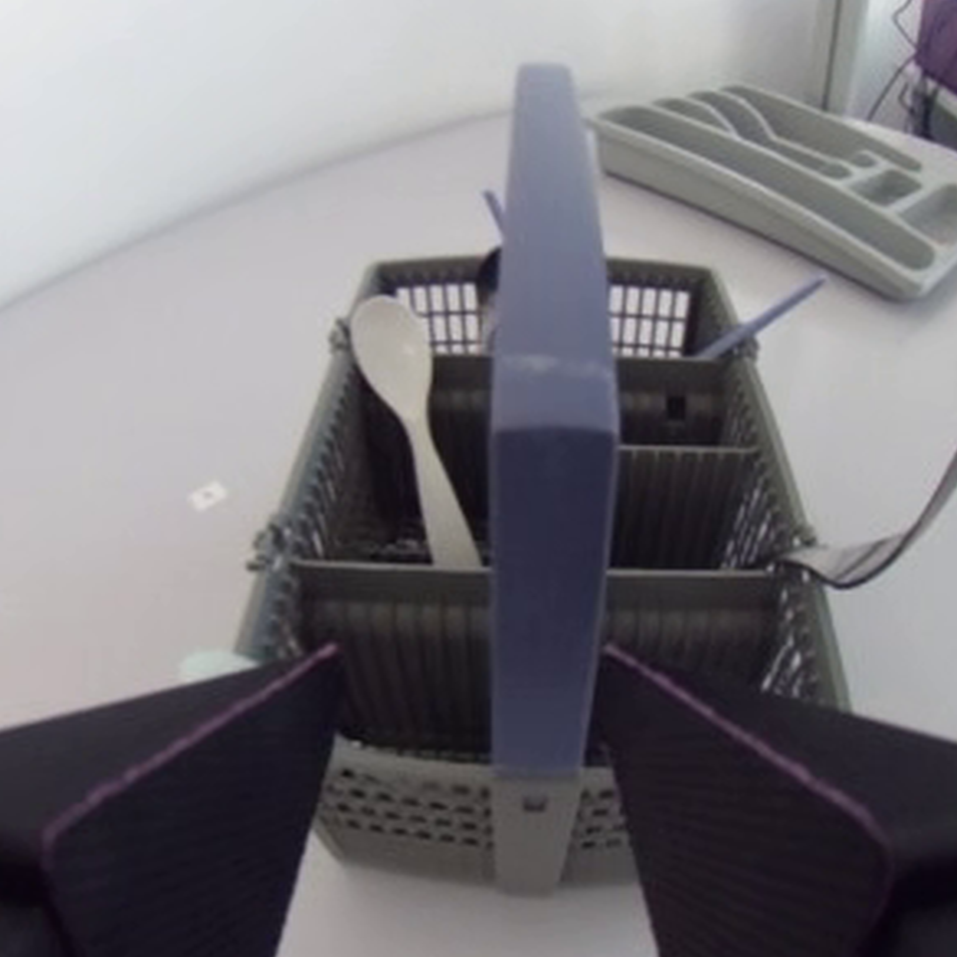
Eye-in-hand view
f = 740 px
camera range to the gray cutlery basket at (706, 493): 253 mm.
